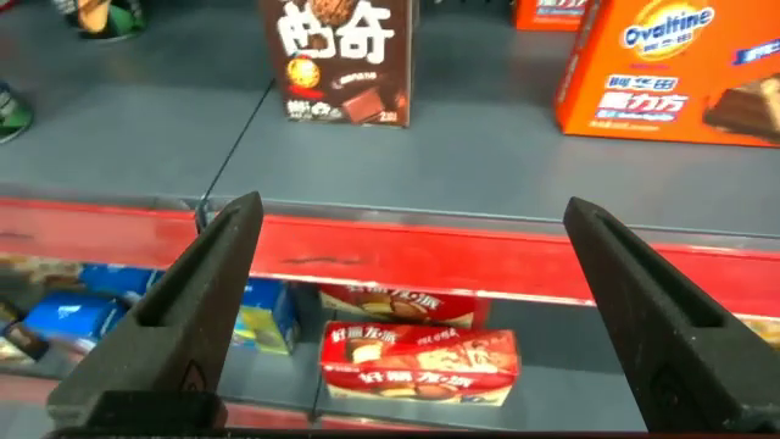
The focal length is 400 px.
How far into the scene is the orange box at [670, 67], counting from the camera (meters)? Maybe 0.228 meters.
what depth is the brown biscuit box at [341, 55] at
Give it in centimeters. The brown biscuit box at [341, 55] sits about 26.1 centimeters away.
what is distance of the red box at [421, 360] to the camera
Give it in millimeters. The depth is 472 millimeters.
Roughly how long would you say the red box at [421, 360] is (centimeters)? 23.1 centimeters end to end.
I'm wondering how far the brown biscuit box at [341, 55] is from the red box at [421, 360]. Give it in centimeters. I'd say 35.3 centimeters.
